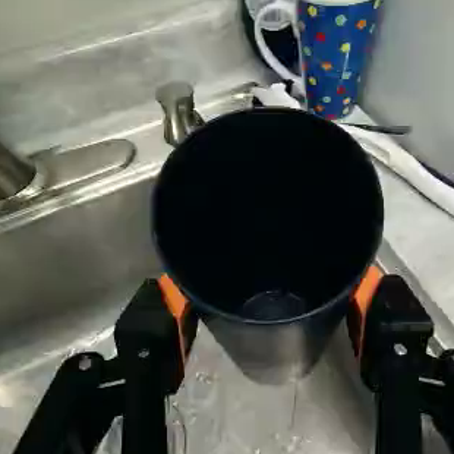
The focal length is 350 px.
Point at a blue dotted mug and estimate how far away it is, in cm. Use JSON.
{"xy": [334, 15], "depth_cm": 32.0}
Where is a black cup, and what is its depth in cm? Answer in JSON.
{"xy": [265, 214], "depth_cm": 18.4}
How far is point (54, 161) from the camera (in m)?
0.400
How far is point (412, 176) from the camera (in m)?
0.350
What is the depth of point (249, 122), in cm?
14.9
